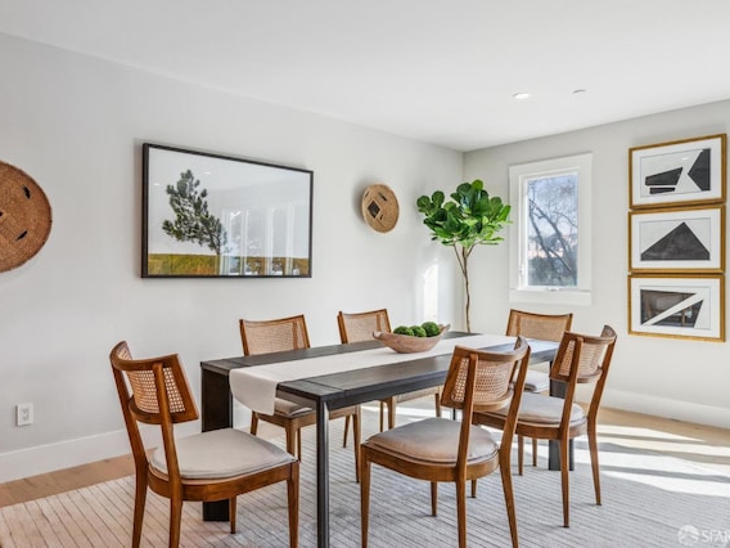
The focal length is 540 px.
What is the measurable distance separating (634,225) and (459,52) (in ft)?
7.60

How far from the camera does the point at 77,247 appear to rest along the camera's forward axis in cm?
311

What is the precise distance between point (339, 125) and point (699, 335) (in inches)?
129

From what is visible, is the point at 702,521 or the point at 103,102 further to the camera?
the point at 103,102

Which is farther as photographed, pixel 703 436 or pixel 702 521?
pixel 703 436

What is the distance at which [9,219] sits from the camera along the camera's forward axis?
9.32 ft

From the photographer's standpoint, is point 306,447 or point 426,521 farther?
point 306,447

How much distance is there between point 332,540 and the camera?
2269 millimetres

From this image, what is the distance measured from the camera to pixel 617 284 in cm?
461

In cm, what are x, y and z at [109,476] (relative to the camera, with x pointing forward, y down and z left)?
(297, 113, 142)

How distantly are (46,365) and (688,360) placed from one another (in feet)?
14.7

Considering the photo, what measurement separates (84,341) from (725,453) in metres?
4.02

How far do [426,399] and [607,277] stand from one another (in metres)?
1.89

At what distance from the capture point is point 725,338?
13.2 feet

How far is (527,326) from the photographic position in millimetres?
3612

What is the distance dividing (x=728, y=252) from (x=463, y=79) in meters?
2.36

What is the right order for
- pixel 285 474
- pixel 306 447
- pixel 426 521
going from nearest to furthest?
pixel 285 474
pixel 426 521
pixel 306 447

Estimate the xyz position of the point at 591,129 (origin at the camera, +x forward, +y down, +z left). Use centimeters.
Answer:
(478, -127, -199)

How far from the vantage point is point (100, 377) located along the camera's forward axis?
3.23m

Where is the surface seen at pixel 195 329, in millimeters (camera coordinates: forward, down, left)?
(3653, 382, 1157)

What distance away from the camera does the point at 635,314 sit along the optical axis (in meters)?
4.48

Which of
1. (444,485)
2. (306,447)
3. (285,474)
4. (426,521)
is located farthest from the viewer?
(306,447)

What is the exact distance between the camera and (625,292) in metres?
4.57
